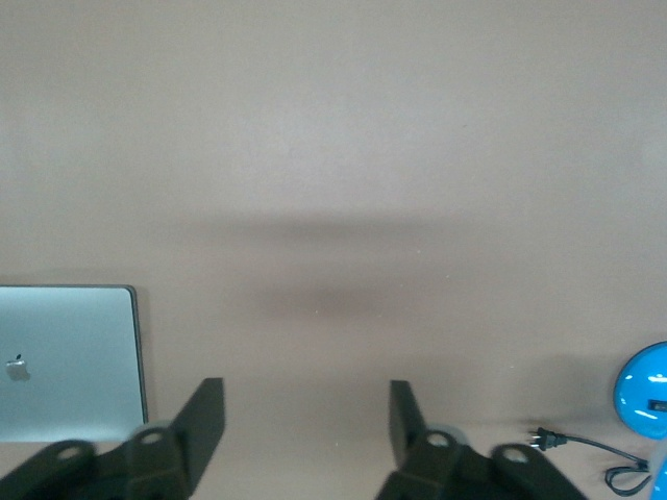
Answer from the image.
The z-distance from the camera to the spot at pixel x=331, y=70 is 45.9 cm.
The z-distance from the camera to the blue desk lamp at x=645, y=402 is 52.6 cm.
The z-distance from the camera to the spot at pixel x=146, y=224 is 48.9 cm.
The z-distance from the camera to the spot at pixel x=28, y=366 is 51.2 cm.
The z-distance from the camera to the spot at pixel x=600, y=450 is 55.5 cm.
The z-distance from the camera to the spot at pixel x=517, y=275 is 50.6 cm.
